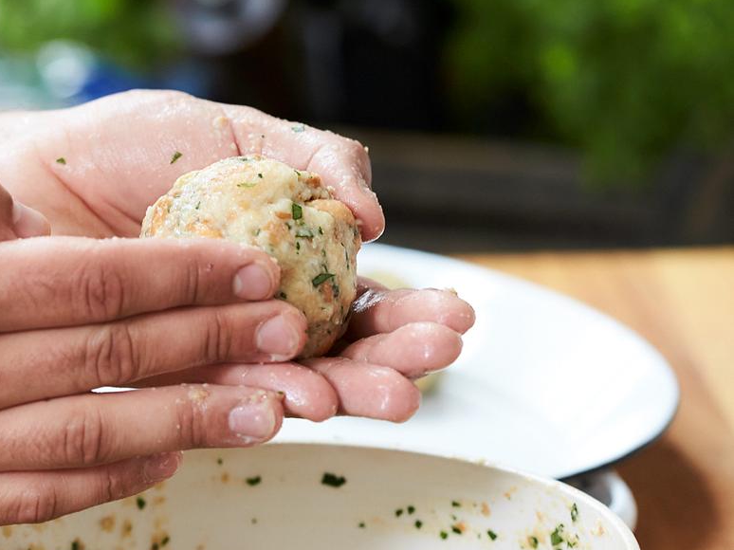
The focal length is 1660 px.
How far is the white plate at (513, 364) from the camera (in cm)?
66.9
